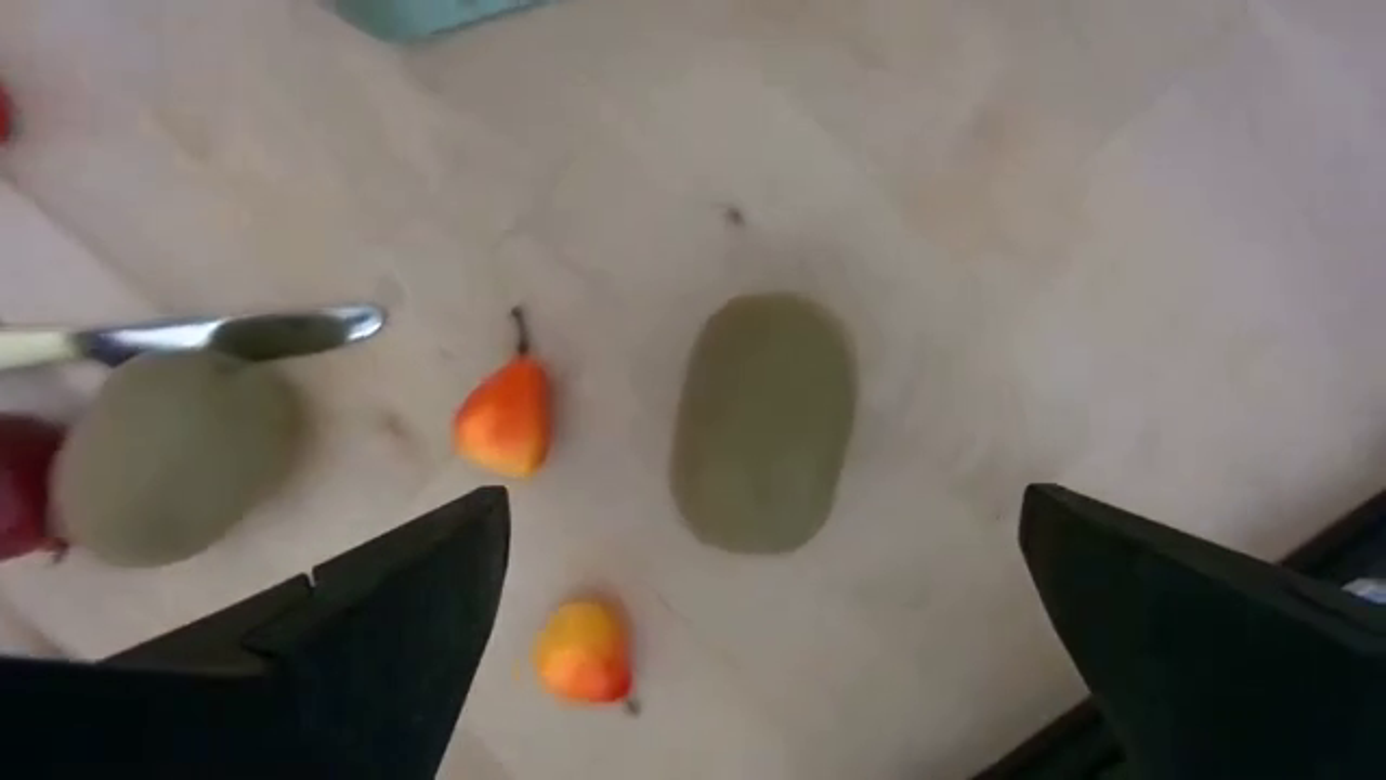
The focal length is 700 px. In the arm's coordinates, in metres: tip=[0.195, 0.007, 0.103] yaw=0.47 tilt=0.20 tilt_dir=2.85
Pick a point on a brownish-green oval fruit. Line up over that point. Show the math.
Brownish-green oval fruit: at (763, 421)
Where the gripper would land: (777, 412)
Error right in the image ≈ -0.003 m
Error up in the image ≈ -0.002 m
Image right, in the arm's axes = (cos(yaw), sin(yaw)) = (cos(0.47), sin(0.47)) = (0.892, 0.453)
Image up, in the arm's axes = (-sin(yaw), cos(yaw)) = (-0.453, 0.892)
Move = error right × image right + error up × image up = -0.003 × (0.892, 0.453) + (-0.002) × (-0.453, 0.892) = (-0.002, -0.003) m
Target = tip + move = (0.195, 0.007) + (-0.002, -0.003) = (0.193, 0.004) m
Distance to move = √((-0.002)² + (-0.003)²) = 0.004 m
Already lined up (within 0.02 m)? 0.004 < 0.02, so yes
